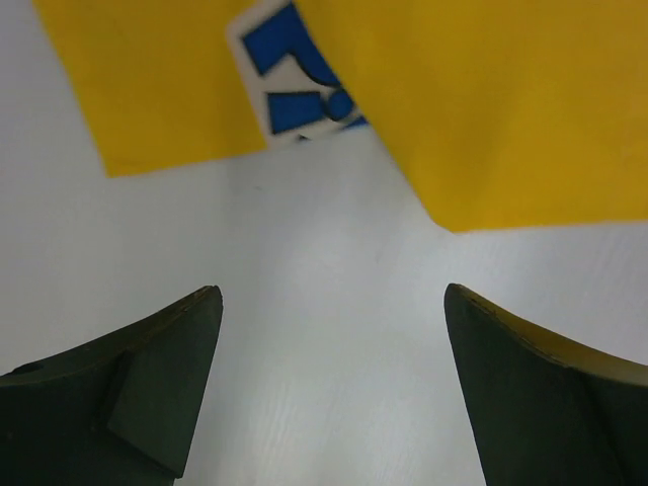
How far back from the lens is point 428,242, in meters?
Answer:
The depth is 0.247 meters.
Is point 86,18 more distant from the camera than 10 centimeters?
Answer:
yes
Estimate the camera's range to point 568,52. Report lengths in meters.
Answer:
I'd say 0.205 meters.
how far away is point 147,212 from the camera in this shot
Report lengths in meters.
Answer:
About 0.247 meters from the camera.
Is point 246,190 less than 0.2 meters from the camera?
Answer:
no
